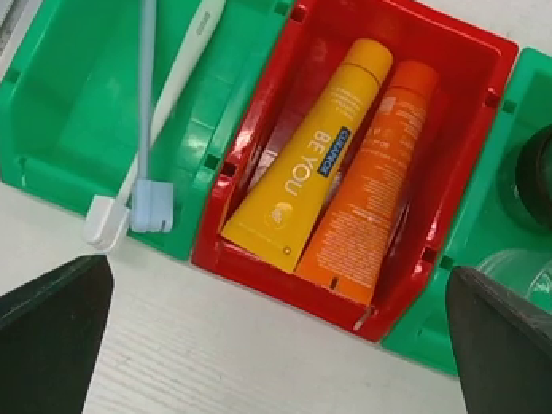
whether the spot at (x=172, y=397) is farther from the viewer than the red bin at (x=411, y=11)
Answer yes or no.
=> yes
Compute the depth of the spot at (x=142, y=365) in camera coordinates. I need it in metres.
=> The camera is 0.394 m from the spot at (x=142, y=365).
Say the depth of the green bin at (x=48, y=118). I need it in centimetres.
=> Close to 37.6 cm.
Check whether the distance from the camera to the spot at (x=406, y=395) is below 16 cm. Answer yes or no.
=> no
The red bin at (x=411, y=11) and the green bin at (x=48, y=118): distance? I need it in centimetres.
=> Approximately 21.9 cm.
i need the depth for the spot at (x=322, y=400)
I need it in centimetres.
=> Estimated at 39.3 cm.
